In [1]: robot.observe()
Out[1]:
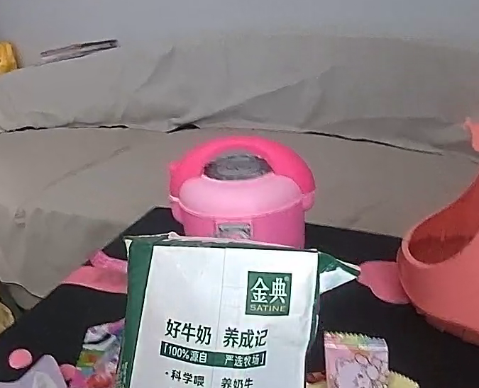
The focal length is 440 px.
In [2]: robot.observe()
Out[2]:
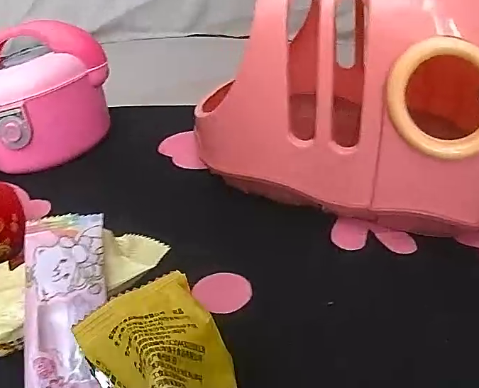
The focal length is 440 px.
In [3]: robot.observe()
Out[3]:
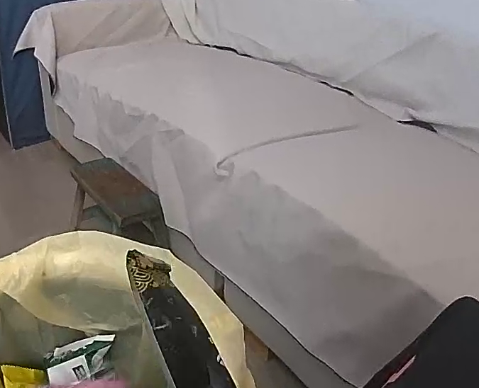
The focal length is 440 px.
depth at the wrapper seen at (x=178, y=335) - 150 mm
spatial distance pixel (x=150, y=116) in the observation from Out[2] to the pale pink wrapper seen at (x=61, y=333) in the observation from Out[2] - 265 mm
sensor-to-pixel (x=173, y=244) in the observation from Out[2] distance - 236 mm
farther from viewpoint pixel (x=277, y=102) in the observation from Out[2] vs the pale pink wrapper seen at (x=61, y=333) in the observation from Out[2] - Pixel (x=277, y=102) in the observation from Out[2]
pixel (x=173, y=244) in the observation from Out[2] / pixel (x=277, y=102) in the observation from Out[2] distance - 94 mm
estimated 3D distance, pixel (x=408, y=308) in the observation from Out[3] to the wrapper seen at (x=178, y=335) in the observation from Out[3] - 457 mm
